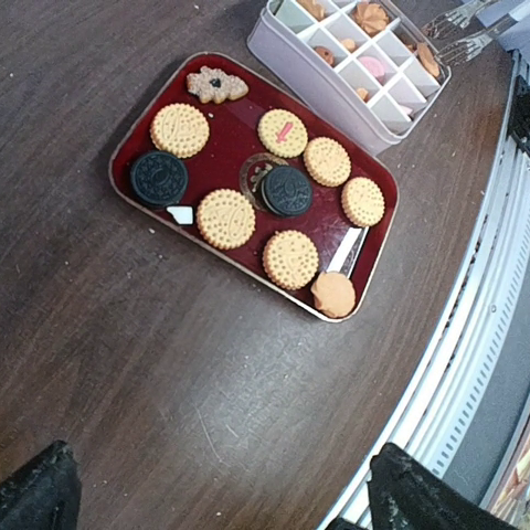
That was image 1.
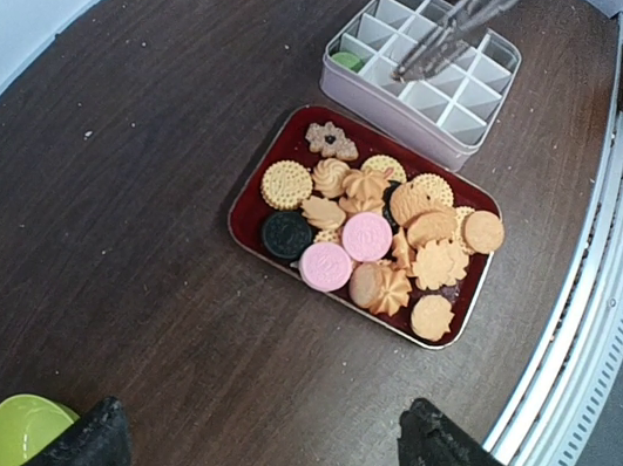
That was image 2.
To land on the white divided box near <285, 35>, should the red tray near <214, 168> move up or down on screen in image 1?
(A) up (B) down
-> (A) up
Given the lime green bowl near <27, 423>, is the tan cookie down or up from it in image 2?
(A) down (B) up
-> (B) up
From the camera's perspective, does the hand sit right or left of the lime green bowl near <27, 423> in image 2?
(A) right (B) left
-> (A) right
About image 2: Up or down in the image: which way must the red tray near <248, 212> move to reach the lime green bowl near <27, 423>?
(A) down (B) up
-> (A) down
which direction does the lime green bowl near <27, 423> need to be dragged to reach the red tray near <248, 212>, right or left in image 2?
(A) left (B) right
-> (B) right
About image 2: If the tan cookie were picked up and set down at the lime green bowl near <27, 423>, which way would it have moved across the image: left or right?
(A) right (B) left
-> (B) left
